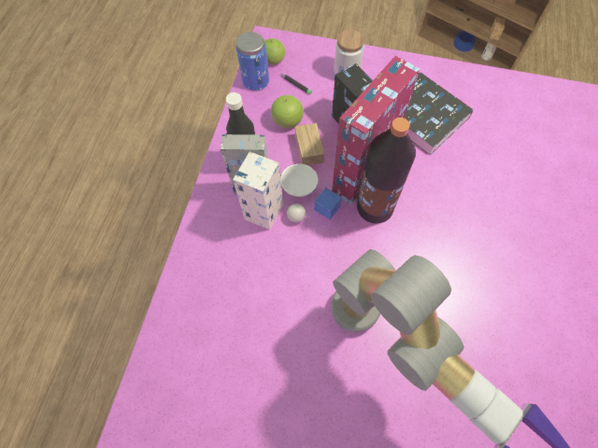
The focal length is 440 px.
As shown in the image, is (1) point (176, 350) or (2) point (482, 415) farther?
(1) point (176, 350)

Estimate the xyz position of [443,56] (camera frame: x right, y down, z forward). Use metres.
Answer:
(0.803, -0.933, 2.385)

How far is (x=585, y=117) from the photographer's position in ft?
3.711

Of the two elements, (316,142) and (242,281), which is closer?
(242,281)

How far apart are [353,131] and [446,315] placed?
1.440 feet

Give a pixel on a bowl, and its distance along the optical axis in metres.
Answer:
(299, 180), 1.056 metres

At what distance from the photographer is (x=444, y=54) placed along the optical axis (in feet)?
7.845

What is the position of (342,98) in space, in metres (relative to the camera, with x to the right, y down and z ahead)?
(0.104, -0.300, 1.037)

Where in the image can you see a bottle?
[386, 172]

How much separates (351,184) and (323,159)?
144 millimetres

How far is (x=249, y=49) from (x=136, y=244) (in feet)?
3.836

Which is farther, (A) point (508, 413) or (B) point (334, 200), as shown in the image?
(B) point (334, 200)

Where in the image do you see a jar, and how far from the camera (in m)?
[348, 50], 1.082 m

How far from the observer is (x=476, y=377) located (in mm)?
625

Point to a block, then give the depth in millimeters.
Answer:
(309, 144), 1058 millimeters

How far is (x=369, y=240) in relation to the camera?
39.01 inches

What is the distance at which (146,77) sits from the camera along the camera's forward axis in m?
2.340

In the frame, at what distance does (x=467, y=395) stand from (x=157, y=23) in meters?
2.554

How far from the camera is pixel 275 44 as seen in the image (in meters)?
1.167

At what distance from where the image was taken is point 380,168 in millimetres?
806

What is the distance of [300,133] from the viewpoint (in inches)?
42.23
